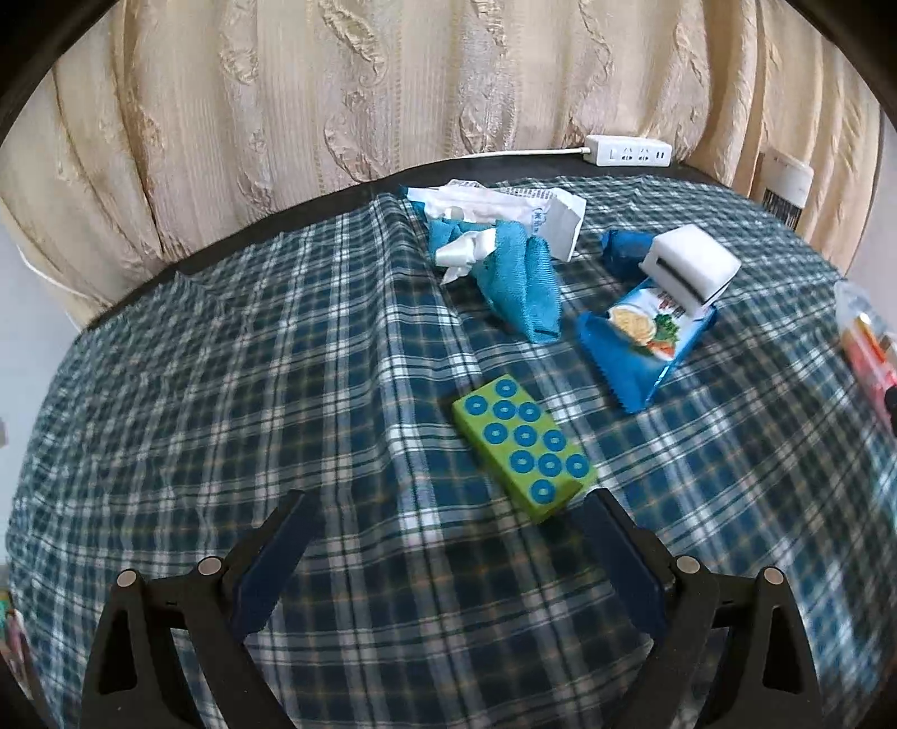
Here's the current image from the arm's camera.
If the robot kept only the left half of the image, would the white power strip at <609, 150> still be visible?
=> no
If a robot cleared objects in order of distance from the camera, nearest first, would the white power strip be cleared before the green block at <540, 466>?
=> no
